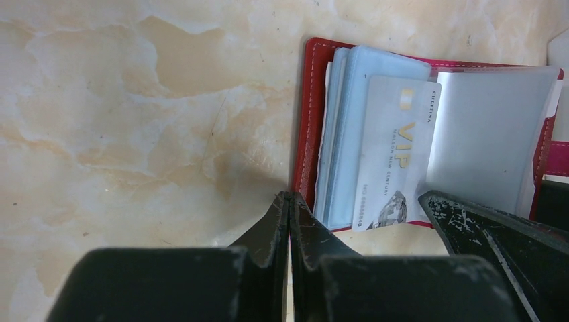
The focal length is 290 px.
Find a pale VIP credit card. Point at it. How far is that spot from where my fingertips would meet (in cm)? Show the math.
Where the fingertips would meet: pixel (289, 198), depth: about 14.9 cm
Pale VIP credit card: pixel (402, 107), depth: about 15.5 cm
Forward = object depth - fingertip depth = 15.5 - 14.9 = 0.6 cm
Right of the fingertips: about 6.1 cm
Down from the fingertips: about -4.8 cm
Total distance = sqrt(forward^2 + right^2 + down^2) = sqrt(0.6^2 + 6.1^2 + (-4.8)^2) = 7.8 cm
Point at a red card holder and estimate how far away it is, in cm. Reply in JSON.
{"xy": [321, 47], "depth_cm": 13.9}
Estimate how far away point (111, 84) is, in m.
0.108
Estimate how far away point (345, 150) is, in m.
0.146
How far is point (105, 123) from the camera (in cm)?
11.0
